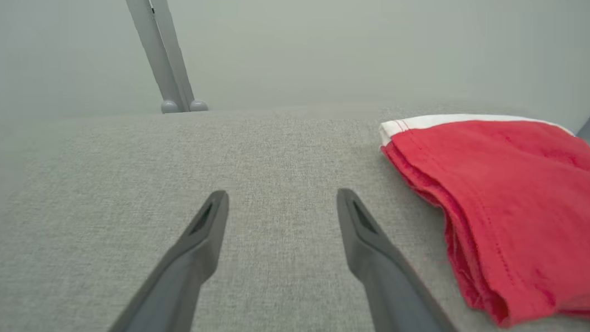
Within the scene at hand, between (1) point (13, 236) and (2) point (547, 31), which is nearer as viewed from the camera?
(1) point (13, 236)

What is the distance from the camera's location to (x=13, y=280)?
14.7 cm

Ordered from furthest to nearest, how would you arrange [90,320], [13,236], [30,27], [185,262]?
[30,27]
[13,236]
[90,320]
[185,262]

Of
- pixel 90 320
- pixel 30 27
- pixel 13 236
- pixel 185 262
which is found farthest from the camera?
pixel 30 27

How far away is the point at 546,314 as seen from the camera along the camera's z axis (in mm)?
124

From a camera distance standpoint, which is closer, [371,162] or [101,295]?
[101,295]

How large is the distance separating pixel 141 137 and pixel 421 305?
0.933 feet

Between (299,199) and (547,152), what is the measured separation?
169 mm

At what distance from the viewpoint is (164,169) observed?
22.5 cm

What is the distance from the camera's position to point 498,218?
150mm

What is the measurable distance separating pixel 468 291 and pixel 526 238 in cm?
4.0

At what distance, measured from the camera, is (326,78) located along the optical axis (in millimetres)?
588

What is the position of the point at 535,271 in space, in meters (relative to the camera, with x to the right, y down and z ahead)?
(0.115, 0.050, 0.136)

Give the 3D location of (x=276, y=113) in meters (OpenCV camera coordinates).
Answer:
(-0.020, -0.058, 0.308)

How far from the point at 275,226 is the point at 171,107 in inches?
21.57

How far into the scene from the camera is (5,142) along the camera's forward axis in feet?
0.872

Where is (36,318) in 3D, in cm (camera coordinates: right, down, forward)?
(-14.2, 8.4, 13.2)

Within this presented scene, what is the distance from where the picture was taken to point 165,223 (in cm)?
18.2

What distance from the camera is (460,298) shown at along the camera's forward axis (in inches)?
5.95

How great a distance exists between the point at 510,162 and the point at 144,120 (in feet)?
1.102

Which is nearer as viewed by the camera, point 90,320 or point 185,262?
point 185,262

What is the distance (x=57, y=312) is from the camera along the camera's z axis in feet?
0.445

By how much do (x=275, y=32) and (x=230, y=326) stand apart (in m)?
0.514
